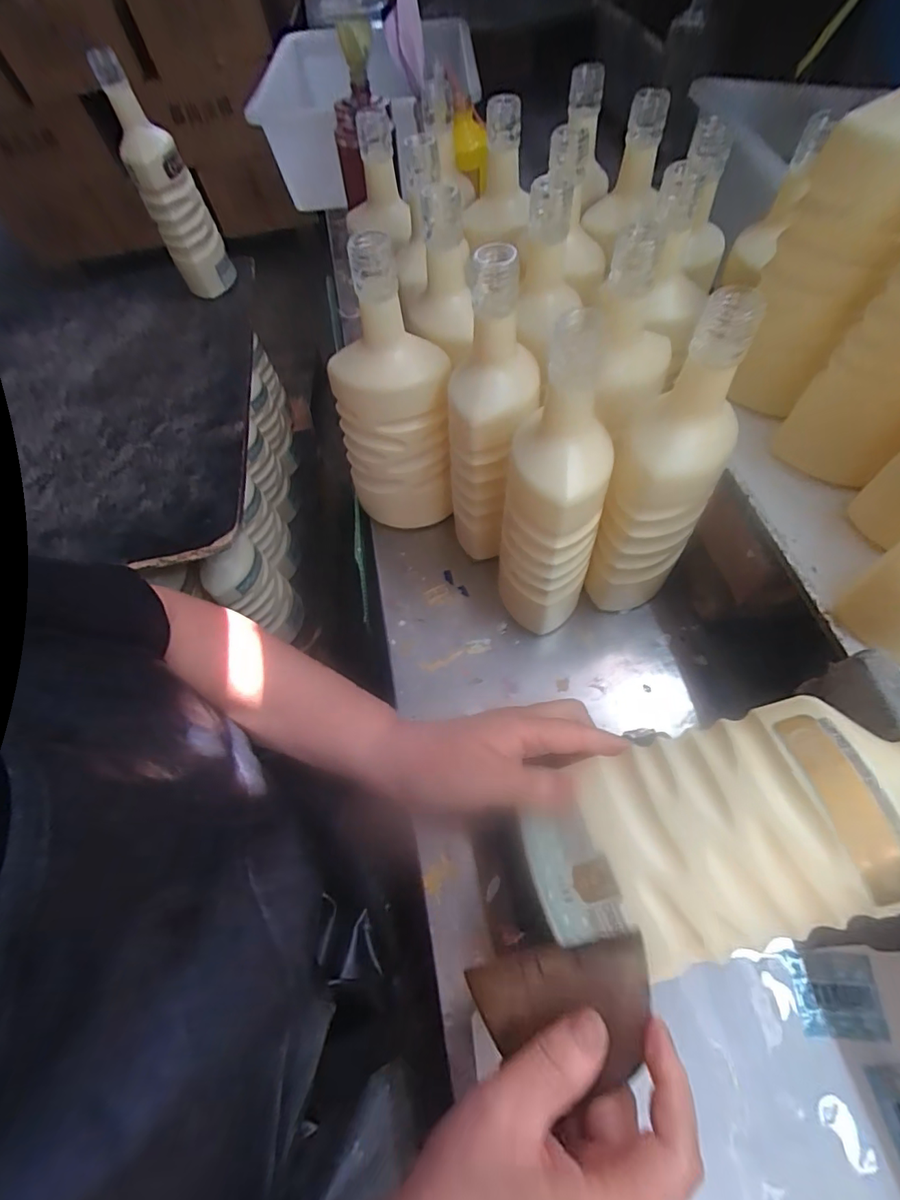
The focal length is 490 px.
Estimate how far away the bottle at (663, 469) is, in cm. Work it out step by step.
Opposite edges: (754, 291), (597, 608)
True span ~ 26.7 cm
Span in the image = sqrt((754 - 597)**2 + (608 - 291)**2) = 354 px
Depth = focal length * true span / span in the image = 490 * 26.7 / 354 = 37.0 cm
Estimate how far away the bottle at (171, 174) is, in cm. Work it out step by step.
Opposite edges: (95, 47), (220, 297)
True span ~ 33.8 cm
Span in the image = sqrt((220 - 95)**2 + (297 - 47)**2) = 280 px
Depth = focal length * true span / span in the image = 490 * 33.8 / 280 = 59.1 cm
